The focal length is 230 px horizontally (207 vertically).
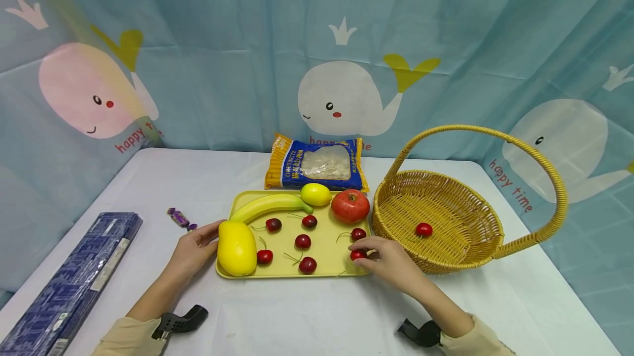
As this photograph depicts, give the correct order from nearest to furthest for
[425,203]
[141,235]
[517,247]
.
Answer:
[517,247], [141,235], [425,203]

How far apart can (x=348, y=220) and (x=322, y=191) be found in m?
0.094

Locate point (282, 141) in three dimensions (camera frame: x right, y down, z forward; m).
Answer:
(-0.108, -0.107, 0.611)

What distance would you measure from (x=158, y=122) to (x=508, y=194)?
3.165ft

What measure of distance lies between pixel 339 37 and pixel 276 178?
35.9cm

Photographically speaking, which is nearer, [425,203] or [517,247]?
[517,247]

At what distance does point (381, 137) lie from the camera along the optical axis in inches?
25.62

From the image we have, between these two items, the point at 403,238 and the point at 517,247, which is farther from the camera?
the point at 403,238

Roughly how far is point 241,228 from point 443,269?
0.376m

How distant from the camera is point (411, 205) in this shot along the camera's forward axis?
568mm

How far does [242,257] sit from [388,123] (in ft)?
1.607

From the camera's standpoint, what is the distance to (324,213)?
534mm

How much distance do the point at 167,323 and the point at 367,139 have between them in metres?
0.600

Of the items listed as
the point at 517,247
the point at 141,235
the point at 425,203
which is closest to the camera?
the point at 517,247

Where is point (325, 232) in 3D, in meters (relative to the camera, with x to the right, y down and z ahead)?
(0.004, 0.132, 0.499)

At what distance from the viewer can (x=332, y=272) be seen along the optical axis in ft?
1.438

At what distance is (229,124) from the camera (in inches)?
24.70

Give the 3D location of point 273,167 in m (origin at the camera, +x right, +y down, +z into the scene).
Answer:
(-0.121, -0.028, 0.561)

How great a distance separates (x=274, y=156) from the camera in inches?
22.82

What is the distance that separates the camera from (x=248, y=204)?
1.614ft

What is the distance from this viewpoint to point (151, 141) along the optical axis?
67.9 cm

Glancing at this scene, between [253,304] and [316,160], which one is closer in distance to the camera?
[253,304]

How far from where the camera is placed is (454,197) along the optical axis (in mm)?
560
